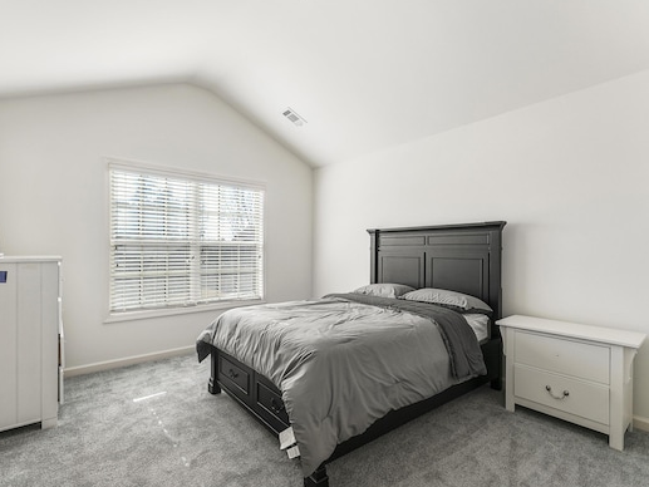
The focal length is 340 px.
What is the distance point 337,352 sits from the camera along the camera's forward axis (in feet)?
6.18

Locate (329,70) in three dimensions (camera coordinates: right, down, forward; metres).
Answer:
(0.04, -1.68, 3.34)

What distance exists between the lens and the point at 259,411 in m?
2.24

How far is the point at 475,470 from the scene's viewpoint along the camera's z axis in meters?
1.93

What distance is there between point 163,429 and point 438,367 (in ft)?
6.39

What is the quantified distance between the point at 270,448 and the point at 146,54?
340 centimetres

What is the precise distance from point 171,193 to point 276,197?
1.46 m

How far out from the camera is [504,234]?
3.25 metres

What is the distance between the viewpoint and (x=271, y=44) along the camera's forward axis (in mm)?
3194

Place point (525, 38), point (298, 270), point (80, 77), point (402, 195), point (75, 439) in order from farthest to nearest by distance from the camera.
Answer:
point (298, 270), point (402, 195), point (80, 77), point (525, 38), point (75, 439)

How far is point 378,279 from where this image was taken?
4.21 m

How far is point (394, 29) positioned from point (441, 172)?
154cm

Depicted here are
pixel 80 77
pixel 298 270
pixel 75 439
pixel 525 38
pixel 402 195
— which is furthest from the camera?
pixel 298 270

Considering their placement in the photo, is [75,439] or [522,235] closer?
[75,439]

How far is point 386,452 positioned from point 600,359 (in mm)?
1540

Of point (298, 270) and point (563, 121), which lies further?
point (298, 270)

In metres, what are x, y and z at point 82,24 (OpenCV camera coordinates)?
(-1.70, -1.53, 2.31)

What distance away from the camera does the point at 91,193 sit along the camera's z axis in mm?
3331

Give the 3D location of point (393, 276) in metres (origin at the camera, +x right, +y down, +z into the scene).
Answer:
(0.80, 0.40, 4.03)

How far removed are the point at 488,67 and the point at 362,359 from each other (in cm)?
255

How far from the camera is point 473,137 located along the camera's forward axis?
3494 millimetres

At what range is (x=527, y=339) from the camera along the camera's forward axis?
2630 mm

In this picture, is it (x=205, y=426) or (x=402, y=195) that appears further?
(x=402, y=195)
